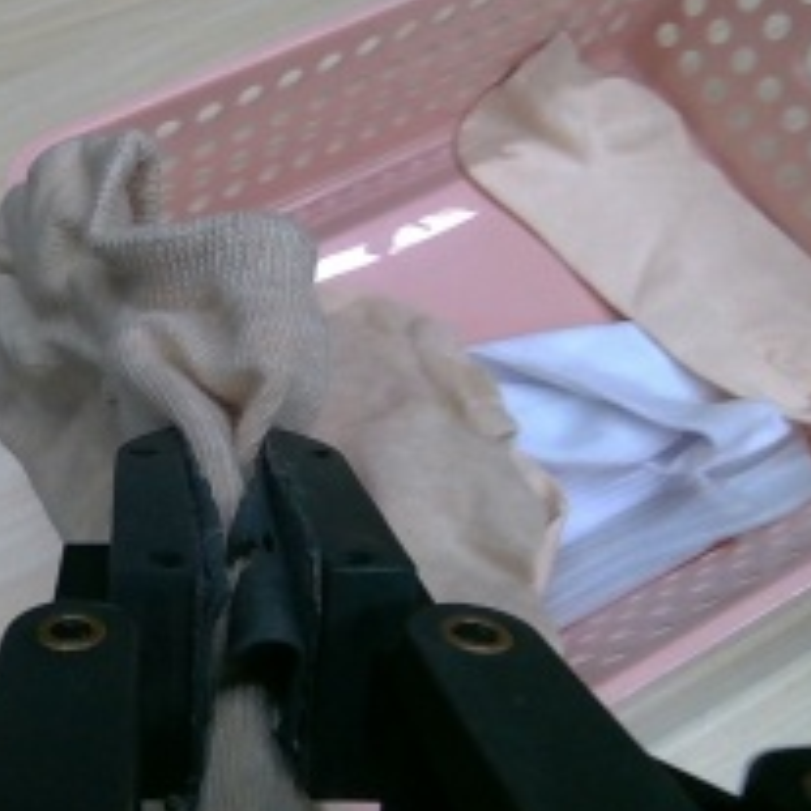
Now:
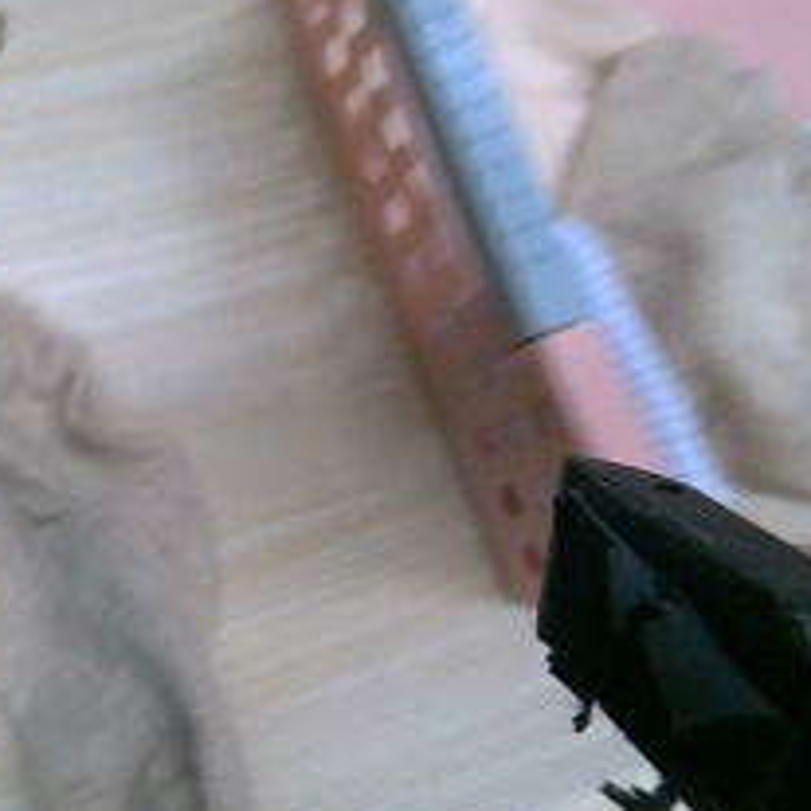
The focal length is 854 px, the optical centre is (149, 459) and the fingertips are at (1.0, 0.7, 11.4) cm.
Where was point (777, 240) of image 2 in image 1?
[429, 468]
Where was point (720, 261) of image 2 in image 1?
[389, 491]
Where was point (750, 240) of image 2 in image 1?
[410, 471]
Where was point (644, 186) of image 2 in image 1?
[344, 429]
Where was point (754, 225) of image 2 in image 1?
[412, 458]
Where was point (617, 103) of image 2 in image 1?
[329, 363]
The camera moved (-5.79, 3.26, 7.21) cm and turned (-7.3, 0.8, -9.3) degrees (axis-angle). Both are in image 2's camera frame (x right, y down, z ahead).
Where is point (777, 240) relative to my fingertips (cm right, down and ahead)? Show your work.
Match in image 1: (429, 468)
Lens distortion: small
Without the rotation = (429, 468) rotated by (7.3, -0.8, 9.3) degrees = (421, 404)
Shift in x = 421 - 777 = -356 px
Pixels from centre = 421 - 149 = 272 px
Depth = (focal length · move right - pixels from centre · move ahead) / shift = (854 · (-5.79) - 272 · 7.21) / (-356) = (-4944.66 - 1961.12) / (-356) = -6905.78 / (-356) = 19.4 cm
Right of the camera ≈ 14.5 cm
Down from the camera ≈ -5.0 cm
Offset = (right, down, depth) - fingertips = (14.5, -5.0, 19.4) - (1.0, 0.7, 11.4) = (13.5, -5.7, 8.0) cm
Between the fingers? no
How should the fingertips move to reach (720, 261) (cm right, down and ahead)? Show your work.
Match in image 1: (389, 491)
Lens distortion: small
Without the rotation = (389, 491) rotated by (7.3, -0.8, 9.3) degrees = (377, 420)
Shift in x = 377 - 720 = -343 px
Pixels from centre = 377 - 149 = 228 px
Depth = (focal length · move right - pixels from centre · move ahead) / shift = (854 · (-5.79) - 228 · 7.21) / (-343) = (-4944.66 - 1643.88) / (-343) = -6588.54 / (-343) = 19.2 cm
Right of the camera ≈ 13.0 cm
Down from the camera ≈ -4.5 cm
Offset = (right, down, depth) - fingertips = (13.0, -4.5, 19.2) - (1.0, 0.7, 11.4) = (12.0, -5.2, 7.8) cm
Between the fingers? no
